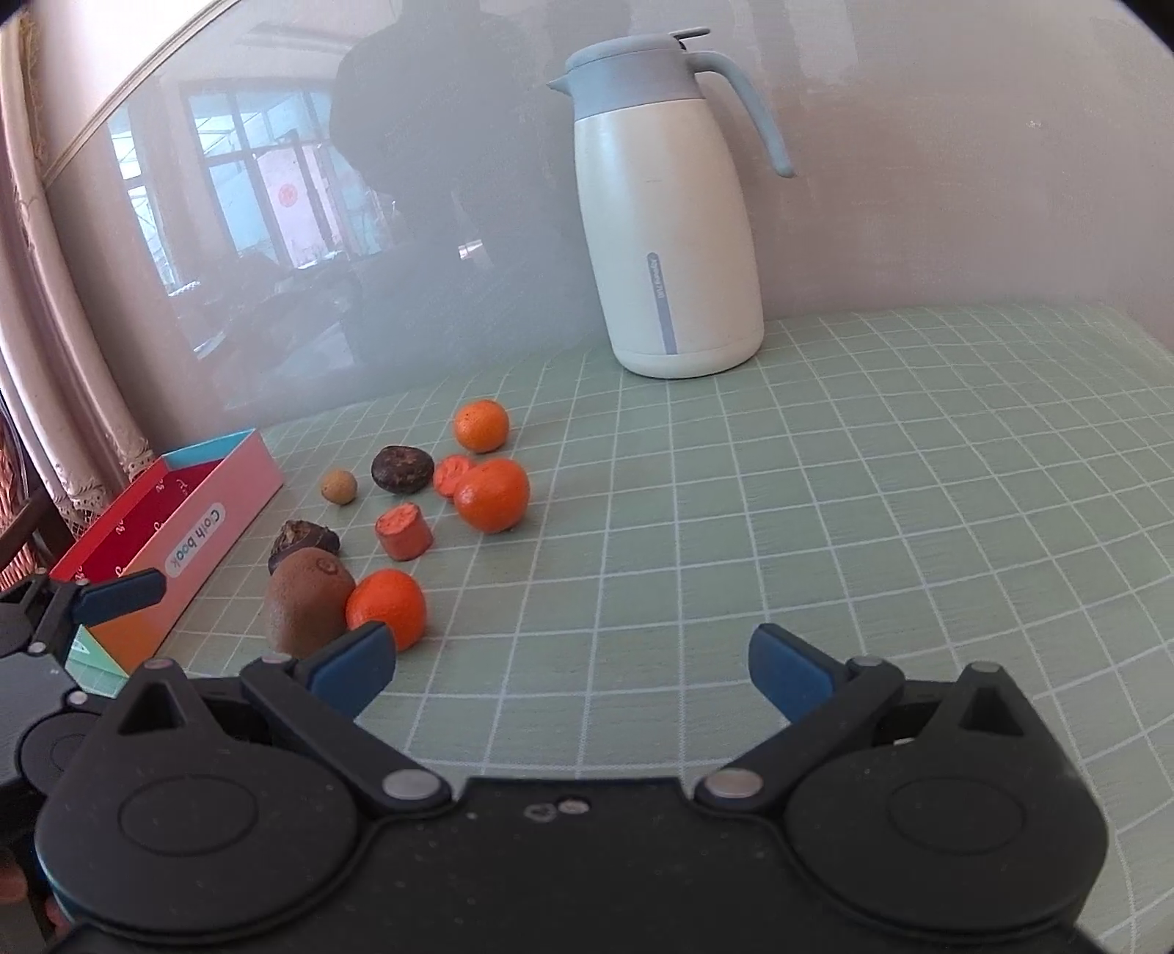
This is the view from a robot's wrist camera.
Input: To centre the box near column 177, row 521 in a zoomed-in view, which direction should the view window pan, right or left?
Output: Left
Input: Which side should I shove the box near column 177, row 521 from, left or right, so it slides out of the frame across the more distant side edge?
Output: Left
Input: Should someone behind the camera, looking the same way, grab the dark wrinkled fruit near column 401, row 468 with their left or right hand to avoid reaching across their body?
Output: Left
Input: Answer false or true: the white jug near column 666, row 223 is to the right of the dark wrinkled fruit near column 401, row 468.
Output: True
